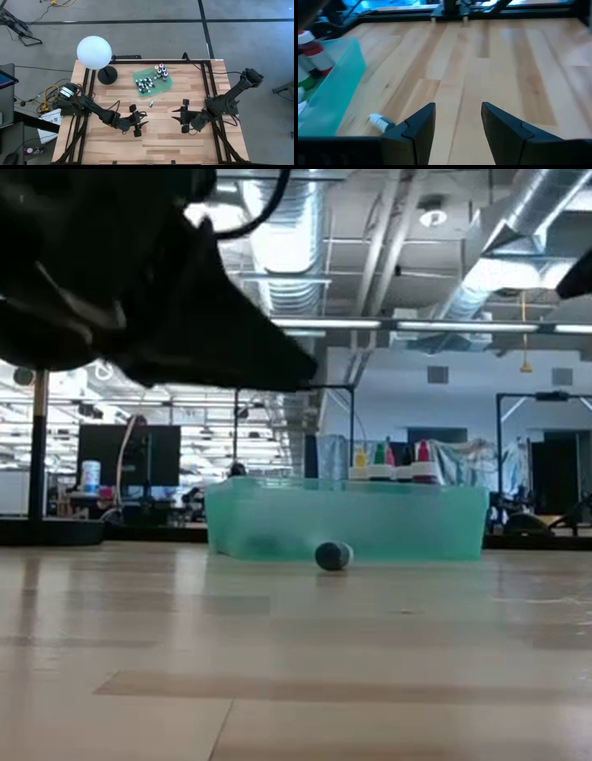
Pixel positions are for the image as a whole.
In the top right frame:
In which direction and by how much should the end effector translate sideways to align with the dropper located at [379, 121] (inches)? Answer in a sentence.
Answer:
I'd say 4.1 in left.
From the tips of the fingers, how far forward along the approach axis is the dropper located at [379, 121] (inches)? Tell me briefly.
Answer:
3.2 in or so.
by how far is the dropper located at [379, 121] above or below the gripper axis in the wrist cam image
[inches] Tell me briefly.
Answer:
2.6 in down in the tool frame.
